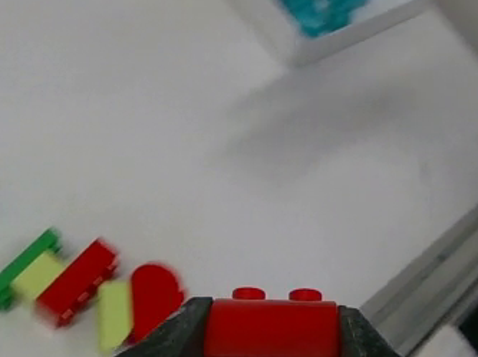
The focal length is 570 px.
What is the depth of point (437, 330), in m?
0.542
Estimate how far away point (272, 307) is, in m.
0.137
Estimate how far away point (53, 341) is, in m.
0.394
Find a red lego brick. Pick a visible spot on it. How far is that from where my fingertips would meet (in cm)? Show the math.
Where the fingertips would meet: pixel (272, 316), depth ≈ 14.9 cm
Red lego brick: pixel (81, 280), depth ≈ 38.7 cm
Forward = object depth - fingertip depth = 38.7 - 14.9 = 23.8 cm
Right of the fingertips ≈ -14.2 cm
Down from the fingertips ≈ 0.2 cm
Total distance = √(forward² + right² + down²) = √(23.8² + (-14.2)² + 0.2²) = 27.7 cm
